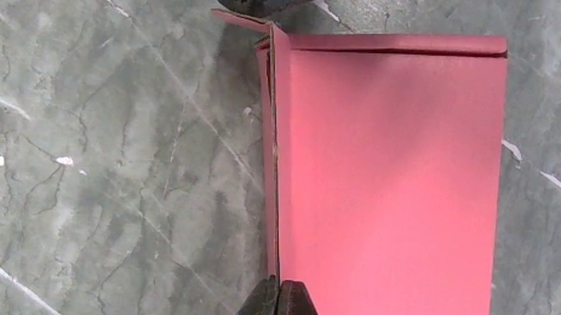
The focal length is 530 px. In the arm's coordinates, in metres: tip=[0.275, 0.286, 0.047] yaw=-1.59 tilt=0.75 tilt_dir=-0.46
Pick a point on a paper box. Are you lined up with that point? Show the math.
Paper box: pixel (381, 103)
Where the gripper would land, going straight down: (245, 260)
Offset right in the picture ~ 0.036 m
Offset up in the picture ~ 0.054 m
Picture right, in the arm's axes = (cos(yaw), sin(yaw)) = (cos(-1.59), sin(-1.59)) = (-0.019, -1.000)
Picture up, in the arm's axes = (-sin(yaw), cos(yaw)) = (1.000, -0.019)
Move = offset right * picture right + offset up * picture up = 0.036 * (-0.019, -1.000) + 0.054 * (1.000, -0.019) = (0.053, -0.037) m
New position = tip + move = (0.275, 0.286) + (0.053, -0.037) = (0.328, 0.249) m
Distance to move = sqrt(0.053**2 + (-0.037)**2) = 0.065 m
Lined up (within 0.02 m)? 0.065 >= 0.02, so no
